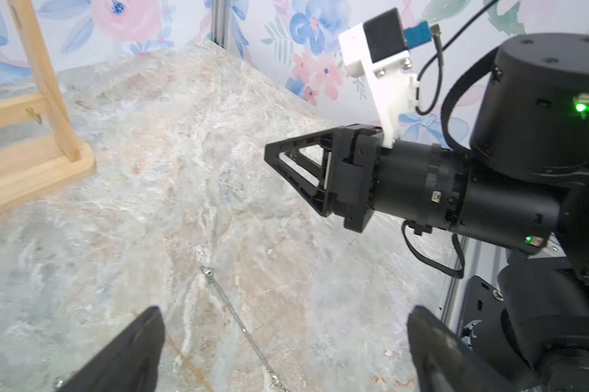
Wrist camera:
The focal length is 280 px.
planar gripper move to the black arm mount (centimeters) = right 14.7 / up 1.5
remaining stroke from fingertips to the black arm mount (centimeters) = 6.9
